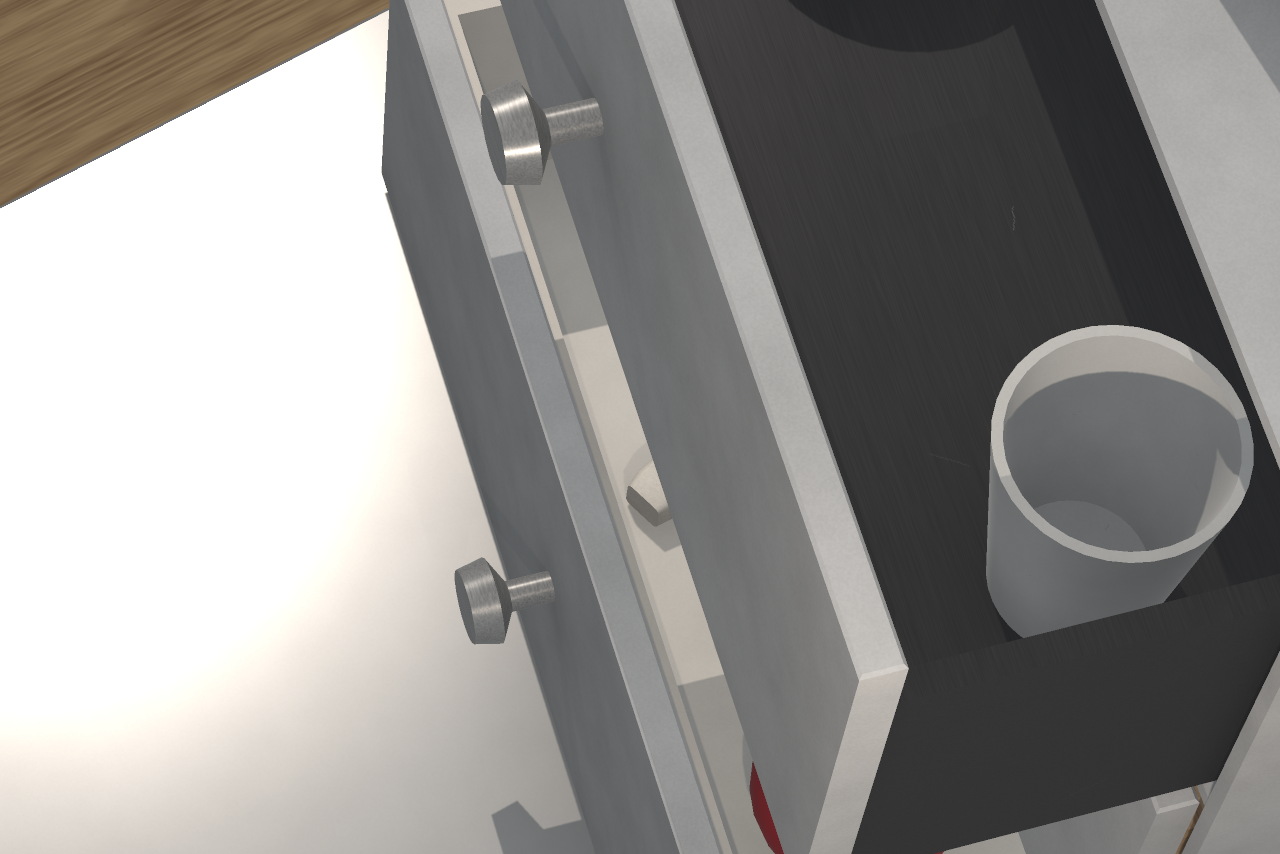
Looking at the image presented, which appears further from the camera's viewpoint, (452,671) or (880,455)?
(452,671)

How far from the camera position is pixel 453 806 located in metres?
1.52

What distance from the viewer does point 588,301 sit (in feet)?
5.25

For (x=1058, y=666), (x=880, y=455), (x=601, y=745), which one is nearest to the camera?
(x=1058, y=666)

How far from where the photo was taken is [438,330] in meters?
1.57

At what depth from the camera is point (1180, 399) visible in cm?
119.2

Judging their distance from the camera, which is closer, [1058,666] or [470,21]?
[1058,666]

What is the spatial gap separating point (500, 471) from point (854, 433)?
286mm

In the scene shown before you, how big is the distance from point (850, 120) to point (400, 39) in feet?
0.85

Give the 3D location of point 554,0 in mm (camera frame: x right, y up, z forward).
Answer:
(-22, 112, 1231)

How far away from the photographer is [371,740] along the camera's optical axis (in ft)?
5.02

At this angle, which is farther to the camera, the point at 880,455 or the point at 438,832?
the point at 438,832

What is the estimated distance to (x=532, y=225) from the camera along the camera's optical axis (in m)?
1.61

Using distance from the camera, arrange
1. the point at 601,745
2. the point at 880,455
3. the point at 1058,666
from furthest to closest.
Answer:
1. the point at 601,745
2. the point at 880,455
3. the point at 1058,666

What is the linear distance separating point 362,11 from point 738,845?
121.4cm

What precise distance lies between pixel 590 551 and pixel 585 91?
0.22m

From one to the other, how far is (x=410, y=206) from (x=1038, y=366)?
0.44 m

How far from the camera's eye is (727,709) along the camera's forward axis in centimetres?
153.6

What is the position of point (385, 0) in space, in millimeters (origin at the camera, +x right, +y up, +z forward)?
(-144, 242, 2660)

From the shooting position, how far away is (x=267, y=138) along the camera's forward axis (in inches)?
64.09

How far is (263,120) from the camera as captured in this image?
64.21 inches

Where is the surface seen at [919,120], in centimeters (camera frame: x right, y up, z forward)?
(7.7, 8.5, 129.7)

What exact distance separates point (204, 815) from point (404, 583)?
0.344ft
